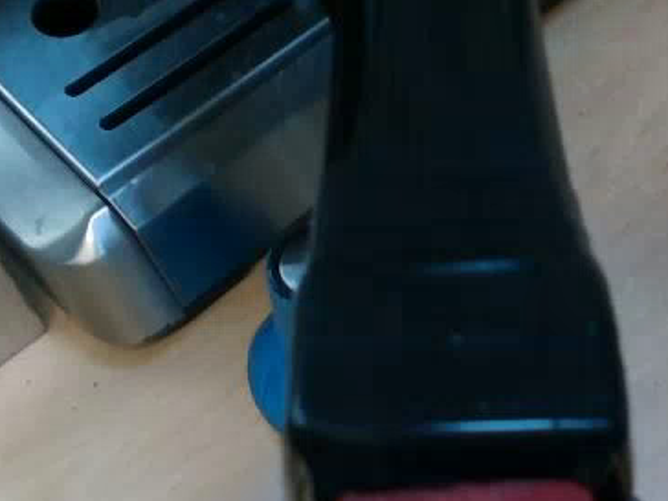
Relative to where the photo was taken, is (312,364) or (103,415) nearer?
(312,364)

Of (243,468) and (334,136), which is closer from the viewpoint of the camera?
(334,136)

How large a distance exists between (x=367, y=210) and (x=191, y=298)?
236 mm

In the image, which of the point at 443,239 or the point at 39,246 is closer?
the point at 443,239

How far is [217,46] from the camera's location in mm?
322

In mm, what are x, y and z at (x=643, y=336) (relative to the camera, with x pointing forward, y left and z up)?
(328, -93, -26)

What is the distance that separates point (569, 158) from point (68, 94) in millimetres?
157

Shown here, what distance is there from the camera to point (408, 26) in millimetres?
107

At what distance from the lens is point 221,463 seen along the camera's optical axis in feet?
1.044

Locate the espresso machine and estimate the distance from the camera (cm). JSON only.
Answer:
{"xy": [127, 39], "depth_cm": 32.3}

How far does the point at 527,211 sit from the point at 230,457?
23.9 centimetres

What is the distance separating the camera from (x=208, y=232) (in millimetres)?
315

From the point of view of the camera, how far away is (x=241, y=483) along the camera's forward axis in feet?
1.033

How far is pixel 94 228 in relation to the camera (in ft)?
0.971

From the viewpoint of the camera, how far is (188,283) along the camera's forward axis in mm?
319

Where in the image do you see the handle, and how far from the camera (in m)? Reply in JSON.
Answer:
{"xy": [450, 167], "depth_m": 0.096}

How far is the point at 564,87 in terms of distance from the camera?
1.232ft

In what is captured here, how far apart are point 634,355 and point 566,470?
0.828 ft

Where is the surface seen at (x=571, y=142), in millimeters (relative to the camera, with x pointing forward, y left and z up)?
(364, -78, 36)
